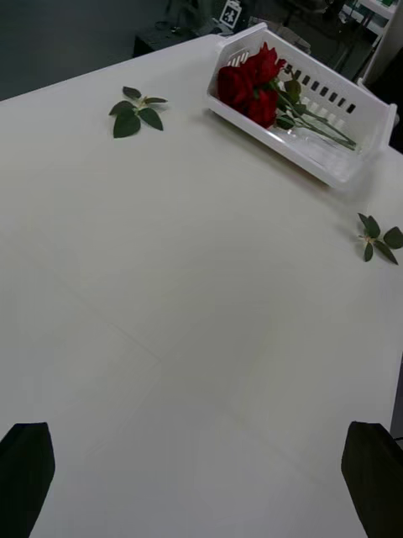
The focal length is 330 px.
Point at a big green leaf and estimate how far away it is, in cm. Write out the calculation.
Pixel: (150, 116)
Edges: (141, 108), (162, 129)
Apparent size = √((162 − 141)² + (129 − 108)²) = 30 px
Actual size ≈ 5.7 cm
Distance from the camera = focal length × actual size ÷ apparent size = 330 × 5.7 ÷ 30 = 62.7 cm
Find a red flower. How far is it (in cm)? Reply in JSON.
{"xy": [264, 111], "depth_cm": 66.4}
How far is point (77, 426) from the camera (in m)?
0.31
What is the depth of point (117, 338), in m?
0.36
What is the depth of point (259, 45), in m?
0.77
